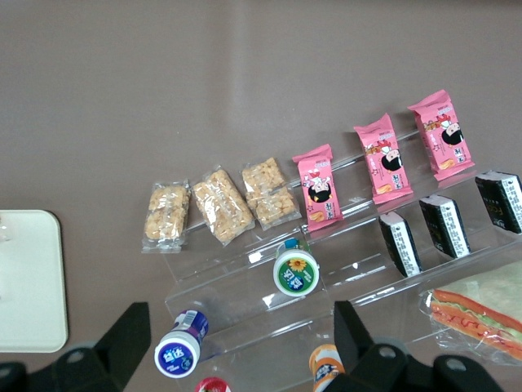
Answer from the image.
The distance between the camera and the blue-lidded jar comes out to 39.3 centimetres.
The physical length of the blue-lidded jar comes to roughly 9.5 centimetres.
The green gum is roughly 5.8 centimetres across.
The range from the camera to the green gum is 37.9 centimetres.
